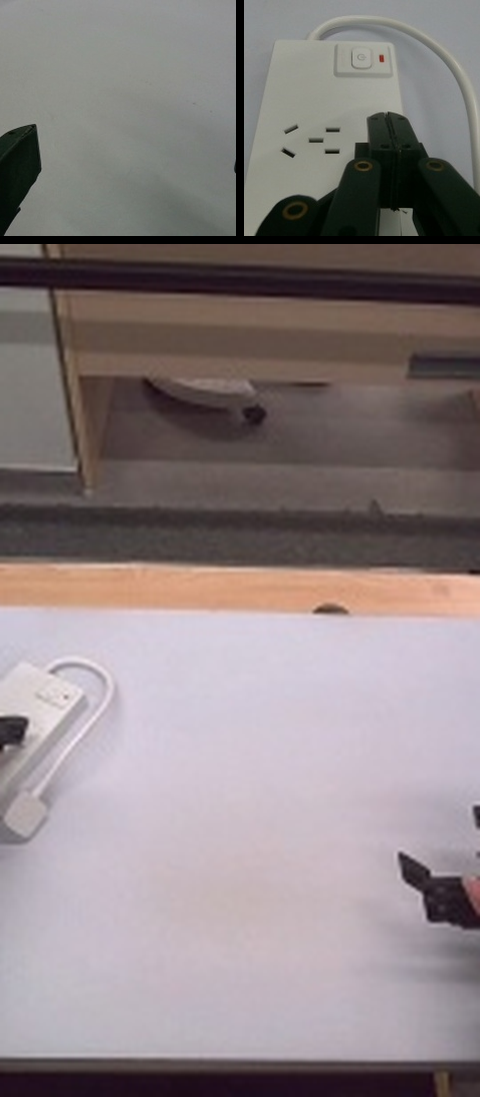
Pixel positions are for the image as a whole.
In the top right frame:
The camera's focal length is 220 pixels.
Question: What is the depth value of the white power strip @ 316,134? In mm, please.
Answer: 123 millimetres

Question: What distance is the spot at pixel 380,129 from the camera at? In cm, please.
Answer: 9 centimetres

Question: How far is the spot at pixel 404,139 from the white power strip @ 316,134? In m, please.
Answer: 0.06 metres

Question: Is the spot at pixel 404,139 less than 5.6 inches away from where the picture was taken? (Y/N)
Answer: Y

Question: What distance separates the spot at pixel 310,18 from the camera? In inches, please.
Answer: 8 inches

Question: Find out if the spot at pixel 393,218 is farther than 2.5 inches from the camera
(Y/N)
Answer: Y

